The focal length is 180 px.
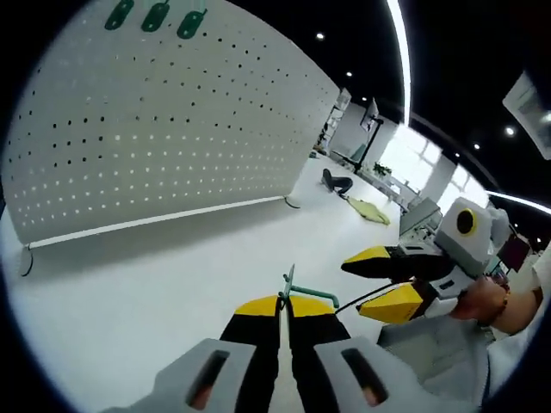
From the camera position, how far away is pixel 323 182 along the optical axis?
92.4cm

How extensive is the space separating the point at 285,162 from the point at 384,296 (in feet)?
1.319

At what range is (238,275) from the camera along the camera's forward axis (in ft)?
0.870

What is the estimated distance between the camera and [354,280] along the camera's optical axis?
366 mm

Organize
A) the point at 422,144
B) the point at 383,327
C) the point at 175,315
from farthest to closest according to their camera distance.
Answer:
the point at 422,144
the point at 383,327
the point at 175,315

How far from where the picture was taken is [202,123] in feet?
0.778

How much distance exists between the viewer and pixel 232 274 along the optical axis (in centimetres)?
26.3

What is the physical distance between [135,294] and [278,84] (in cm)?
40.3

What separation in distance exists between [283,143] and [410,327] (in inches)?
18.76

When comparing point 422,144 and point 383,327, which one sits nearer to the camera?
point 383,327

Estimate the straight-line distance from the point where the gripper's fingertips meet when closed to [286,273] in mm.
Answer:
198

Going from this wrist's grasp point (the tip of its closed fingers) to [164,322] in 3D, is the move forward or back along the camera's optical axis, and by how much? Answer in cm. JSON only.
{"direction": "forward", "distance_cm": 2.8}

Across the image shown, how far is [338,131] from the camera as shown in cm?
492.3

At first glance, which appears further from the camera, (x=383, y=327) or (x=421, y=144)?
(x=421, y=144)

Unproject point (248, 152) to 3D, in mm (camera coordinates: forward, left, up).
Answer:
(347, 63, 116)

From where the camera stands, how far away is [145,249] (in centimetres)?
21.8

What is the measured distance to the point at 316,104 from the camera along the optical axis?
0.389m

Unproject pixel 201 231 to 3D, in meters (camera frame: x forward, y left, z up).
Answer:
(0.308, 0.144, -0.037)

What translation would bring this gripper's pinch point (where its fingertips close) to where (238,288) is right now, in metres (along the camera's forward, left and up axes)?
(0.122, 0.058, -0.064)

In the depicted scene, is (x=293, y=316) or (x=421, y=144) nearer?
(x=293, y=316)

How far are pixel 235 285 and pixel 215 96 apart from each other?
282mm

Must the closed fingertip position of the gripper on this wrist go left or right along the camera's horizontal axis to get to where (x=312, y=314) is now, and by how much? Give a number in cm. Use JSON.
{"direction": "right", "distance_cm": 1.8}

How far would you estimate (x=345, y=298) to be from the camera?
30.7 cm

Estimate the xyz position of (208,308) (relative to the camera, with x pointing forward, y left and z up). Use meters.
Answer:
(0.199, 0.092, -0.126)

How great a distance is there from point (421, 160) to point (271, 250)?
5.946 meters

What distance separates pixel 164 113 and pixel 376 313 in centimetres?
31.1

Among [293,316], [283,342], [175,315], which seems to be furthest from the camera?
[283,342]
